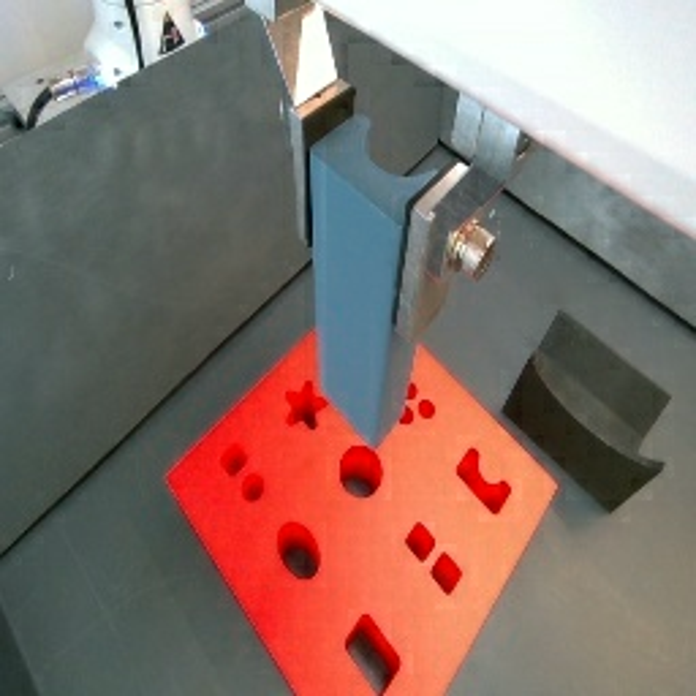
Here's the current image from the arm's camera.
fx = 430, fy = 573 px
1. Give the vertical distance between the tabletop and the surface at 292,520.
1.9 inches
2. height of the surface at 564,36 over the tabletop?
13.5 inches
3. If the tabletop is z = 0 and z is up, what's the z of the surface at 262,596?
1.9 inches
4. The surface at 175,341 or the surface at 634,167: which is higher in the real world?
the surface at 634,167
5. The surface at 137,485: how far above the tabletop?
0.0 inches
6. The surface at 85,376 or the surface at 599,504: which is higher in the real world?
the surface at 85,376
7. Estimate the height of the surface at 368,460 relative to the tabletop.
1.4 inches
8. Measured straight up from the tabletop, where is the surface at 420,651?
2.0 inches
